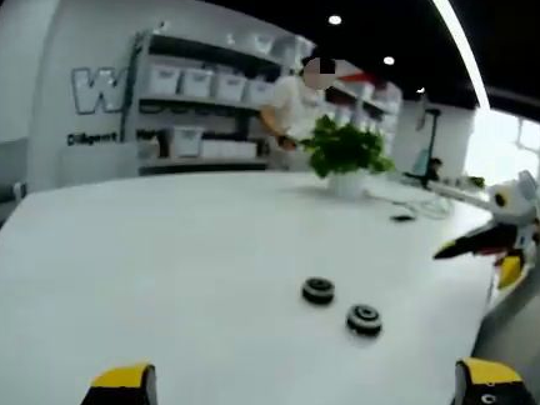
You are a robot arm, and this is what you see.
Query: How much further from the camera does point (386, 270) appear to be than point (234, 381)?
A) 13.0 cm
B) 23.2 cm
Result: B)
Query: In this picture, how far from the camera is the potted plant at (344, 151)?
A) 244.8 cm
B) 91.7 cm
C) 400.0 cm
D) 149.9 cm
Result: B)
Query: What is the distance between the camera and point (255, 99)?
A) 246.7 cm
B) 148.2 cm
Result: A)
Query: What is the depth value of point (348, 345)?
A) 13.3 cm
B) 23.6 cm
C) 41.8 cm
D) 74.2 cm
Result: B)
Query: Less than 500 cm between the lens and point (164, 150)?
A) Yes
B) No
Result: A)
Query: Looking at this photo, is point (331, 206) or point (389, 378) farther from where the picture was taken?
A) point (389, 378)
B) point (331, 206)
Result: B)
